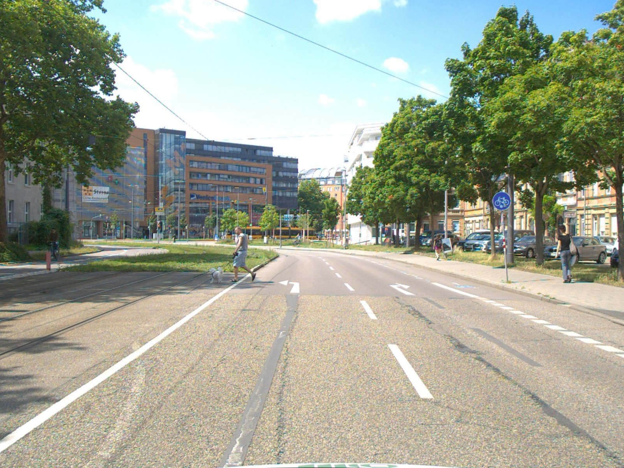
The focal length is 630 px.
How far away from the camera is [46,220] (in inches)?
1983

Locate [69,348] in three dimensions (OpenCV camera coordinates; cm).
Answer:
(-333, 150, 867)

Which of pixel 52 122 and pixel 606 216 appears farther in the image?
pixel 606 216

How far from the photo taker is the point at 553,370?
7491 millimetres

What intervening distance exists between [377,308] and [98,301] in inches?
247

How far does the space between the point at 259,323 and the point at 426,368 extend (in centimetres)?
435

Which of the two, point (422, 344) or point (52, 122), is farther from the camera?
point (52, 122)

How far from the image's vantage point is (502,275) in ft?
79.5

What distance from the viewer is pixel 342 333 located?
10.1 metres

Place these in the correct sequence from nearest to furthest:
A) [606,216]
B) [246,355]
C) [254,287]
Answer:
[246,355], [254,287], [606,216]

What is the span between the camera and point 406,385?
21.7 ft

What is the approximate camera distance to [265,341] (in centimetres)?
921

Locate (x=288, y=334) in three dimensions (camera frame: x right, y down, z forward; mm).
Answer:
(-372, 1494, 9799)

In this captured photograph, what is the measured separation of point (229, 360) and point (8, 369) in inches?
99.1

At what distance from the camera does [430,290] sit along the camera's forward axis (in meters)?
18.8

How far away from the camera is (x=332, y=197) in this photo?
79.8 m

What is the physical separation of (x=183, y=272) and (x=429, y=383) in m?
18.2

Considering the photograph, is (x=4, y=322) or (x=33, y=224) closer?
(x=4, y=322)

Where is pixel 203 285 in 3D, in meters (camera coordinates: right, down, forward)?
(-3.14, 1.42, 18.26)

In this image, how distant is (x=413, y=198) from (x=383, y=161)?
5619 mm

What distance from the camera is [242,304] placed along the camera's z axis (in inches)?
537

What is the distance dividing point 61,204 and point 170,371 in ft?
182

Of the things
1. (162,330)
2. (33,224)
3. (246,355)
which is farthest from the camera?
(33,224)
